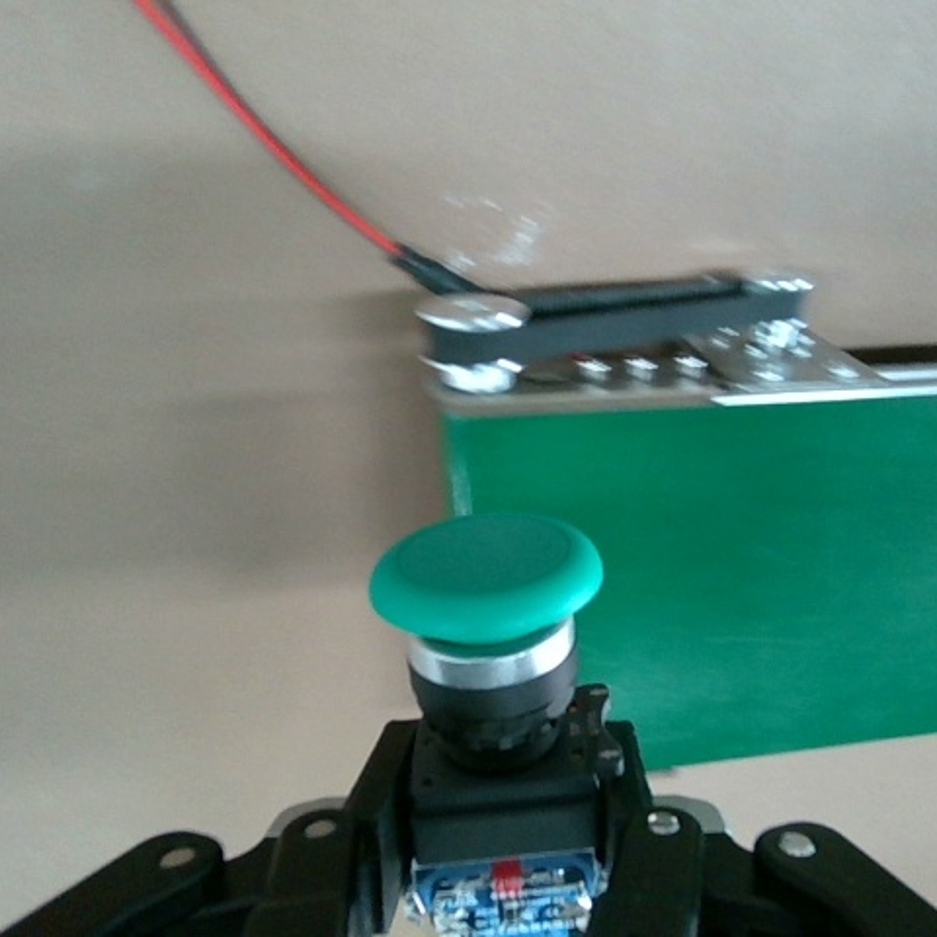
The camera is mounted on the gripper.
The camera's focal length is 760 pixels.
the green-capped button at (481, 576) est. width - 37 mm
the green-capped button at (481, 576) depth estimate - 120 mm
